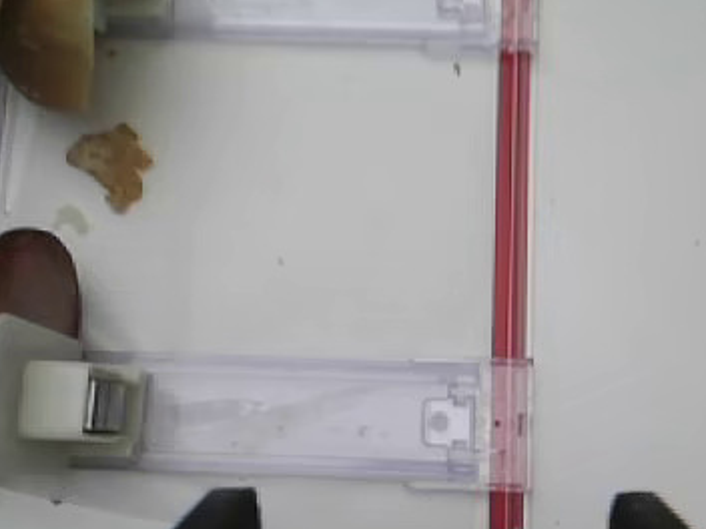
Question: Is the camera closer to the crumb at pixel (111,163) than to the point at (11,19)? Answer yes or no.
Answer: No

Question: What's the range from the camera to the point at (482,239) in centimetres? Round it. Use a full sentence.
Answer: The distance from the camera to the point at (482,239) is 29 cm.

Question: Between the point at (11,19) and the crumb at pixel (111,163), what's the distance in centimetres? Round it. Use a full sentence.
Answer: The distance separating the point at (11,19) and the crumb at pixel (111,163) is roughly 6 cm.

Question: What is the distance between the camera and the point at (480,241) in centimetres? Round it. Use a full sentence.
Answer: The depth of the point at (480,241) is 29 cm.

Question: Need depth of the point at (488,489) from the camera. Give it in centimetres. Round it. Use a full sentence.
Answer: The point at (488,489) sits 28 cm from the camera.

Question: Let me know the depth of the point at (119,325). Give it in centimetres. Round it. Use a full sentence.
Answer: The distance from the camera to the point at (119,325) is 30 cm.

